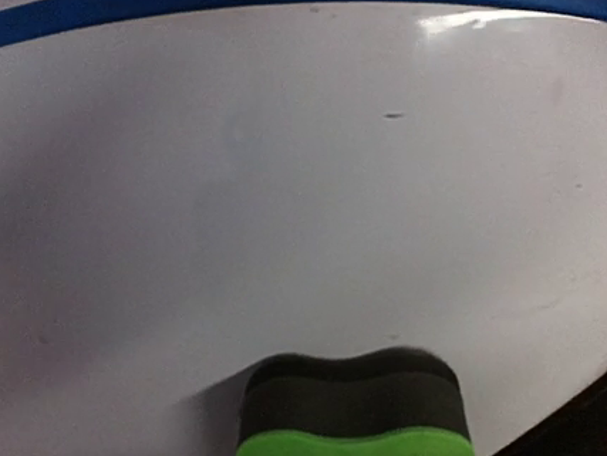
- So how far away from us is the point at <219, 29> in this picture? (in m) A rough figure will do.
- 0.07m
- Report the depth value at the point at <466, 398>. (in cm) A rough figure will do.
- 9cm
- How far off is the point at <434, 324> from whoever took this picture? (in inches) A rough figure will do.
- 3in
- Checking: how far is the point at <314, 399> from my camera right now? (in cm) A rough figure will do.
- 7cm
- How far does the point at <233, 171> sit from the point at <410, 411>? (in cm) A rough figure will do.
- 5cm
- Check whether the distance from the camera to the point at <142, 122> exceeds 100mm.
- nope
